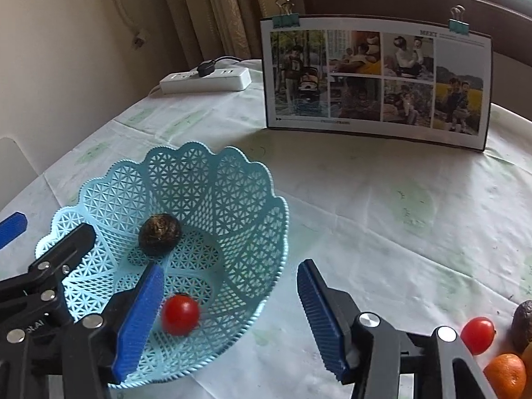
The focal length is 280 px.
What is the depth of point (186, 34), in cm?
76.4
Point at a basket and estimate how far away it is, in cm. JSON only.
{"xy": [233, 185], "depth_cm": 24.3}
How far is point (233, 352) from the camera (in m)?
0.170
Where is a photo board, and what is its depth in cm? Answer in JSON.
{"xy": [376, 76], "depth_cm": 26.8}
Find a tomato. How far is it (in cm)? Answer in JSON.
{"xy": [180, 313], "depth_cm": 17.6}
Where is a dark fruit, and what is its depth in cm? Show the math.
Pixel: (160, 234)
Opposite edges: (145, 221), (173, 249)
Apparent span = sqrt((173 - 145)**2 + (249 - 221)**2) = 40 px
Real span ~ 3.5 cm
Distance = focal length * real span / apparent span = 280 * 3.5 / 40 = 24.5 cm
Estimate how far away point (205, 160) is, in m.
0.259
